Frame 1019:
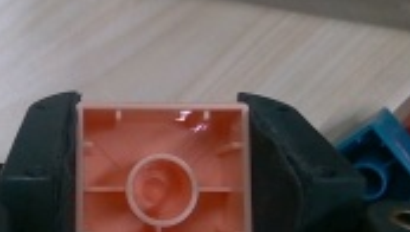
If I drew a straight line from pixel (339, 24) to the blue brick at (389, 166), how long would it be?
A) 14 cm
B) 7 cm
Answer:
B
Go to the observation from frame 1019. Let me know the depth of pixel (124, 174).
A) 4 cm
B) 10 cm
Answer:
B
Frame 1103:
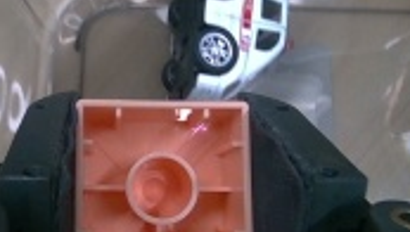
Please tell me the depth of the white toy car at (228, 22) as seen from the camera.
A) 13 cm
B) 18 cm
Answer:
B
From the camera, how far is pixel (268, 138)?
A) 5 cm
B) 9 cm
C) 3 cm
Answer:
B
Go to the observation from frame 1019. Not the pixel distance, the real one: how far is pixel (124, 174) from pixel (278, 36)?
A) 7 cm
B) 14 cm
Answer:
B
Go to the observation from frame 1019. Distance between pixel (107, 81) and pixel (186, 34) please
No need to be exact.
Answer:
4 cm
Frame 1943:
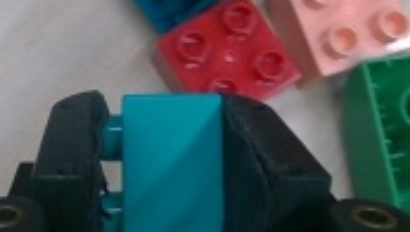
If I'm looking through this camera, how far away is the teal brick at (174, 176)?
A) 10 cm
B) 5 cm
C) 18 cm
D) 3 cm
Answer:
A
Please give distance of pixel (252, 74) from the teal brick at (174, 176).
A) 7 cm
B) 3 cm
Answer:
A
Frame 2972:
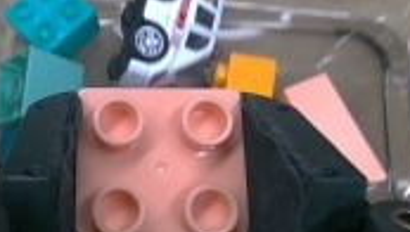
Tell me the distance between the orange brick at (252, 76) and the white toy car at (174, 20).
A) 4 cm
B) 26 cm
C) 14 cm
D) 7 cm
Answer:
A
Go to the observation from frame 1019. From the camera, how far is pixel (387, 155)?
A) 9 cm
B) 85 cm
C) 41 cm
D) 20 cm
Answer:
D
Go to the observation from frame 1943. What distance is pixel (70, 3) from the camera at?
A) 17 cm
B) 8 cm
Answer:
A
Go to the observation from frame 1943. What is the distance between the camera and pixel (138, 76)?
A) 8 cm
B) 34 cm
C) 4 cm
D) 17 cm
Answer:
D
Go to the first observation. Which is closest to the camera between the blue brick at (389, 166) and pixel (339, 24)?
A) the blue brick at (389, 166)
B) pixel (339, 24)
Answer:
A
